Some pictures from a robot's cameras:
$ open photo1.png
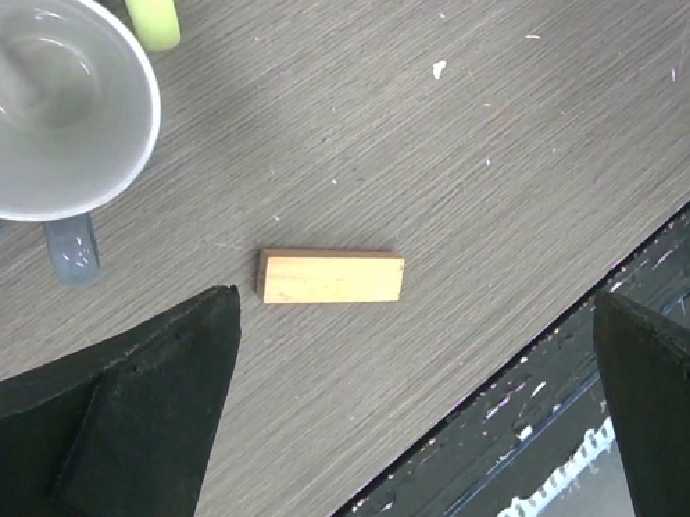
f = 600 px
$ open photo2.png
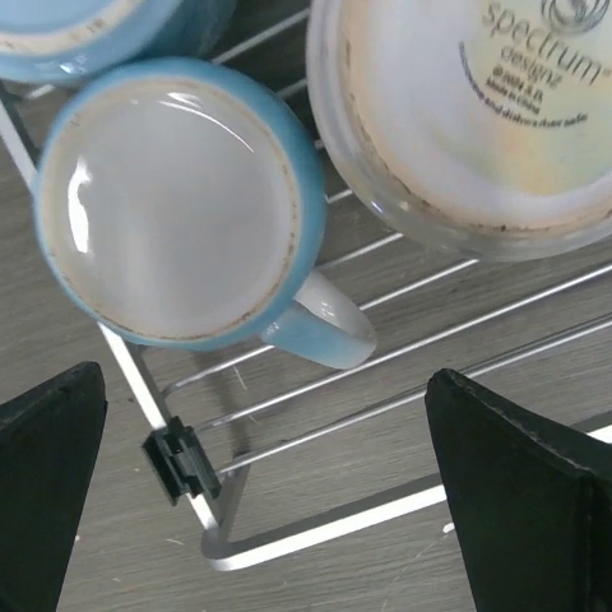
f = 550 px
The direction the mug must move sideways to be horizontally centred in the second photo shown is left.
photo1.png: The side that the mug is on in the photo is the left.
